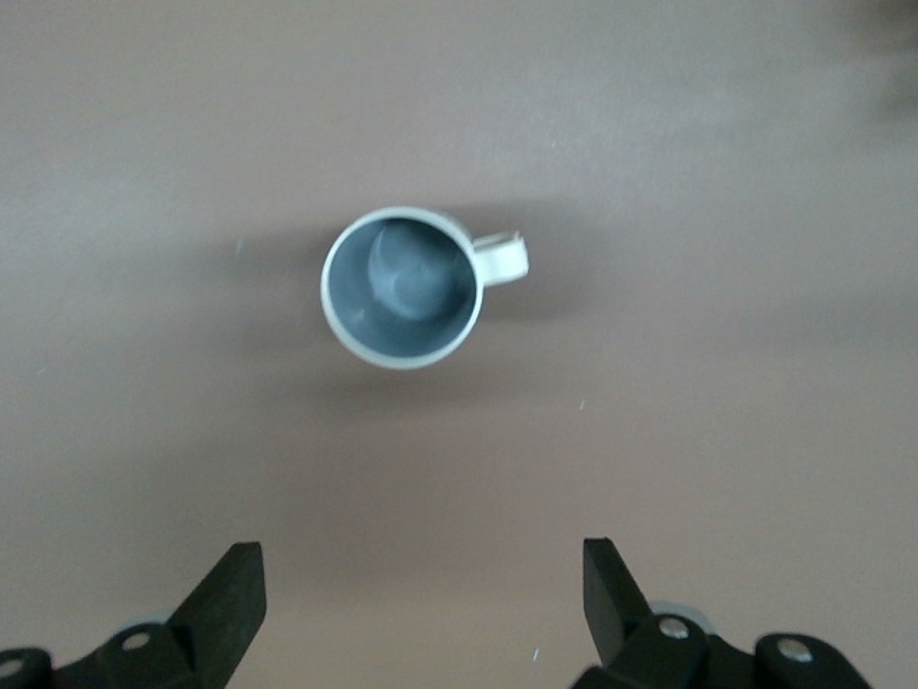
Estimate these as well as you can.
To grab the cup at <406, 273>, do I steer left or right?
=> left
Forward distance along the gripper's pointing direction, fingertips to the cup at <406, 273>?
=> 8.7 in
